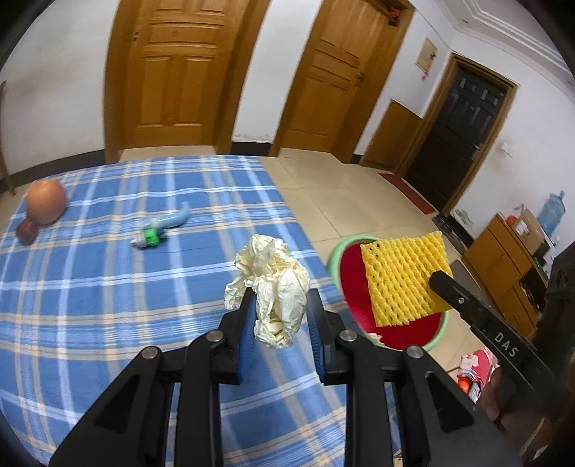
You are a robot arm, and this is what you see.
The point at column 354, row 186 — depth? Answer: 1.856 m
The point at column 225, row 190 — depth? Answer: 0.344 m
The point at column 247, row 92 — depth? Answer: 1.275 m
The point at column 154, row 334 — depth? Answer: 0.166 m
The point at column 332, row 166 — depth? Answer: 2.045 m
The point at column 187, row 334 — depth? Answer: 0.178 m
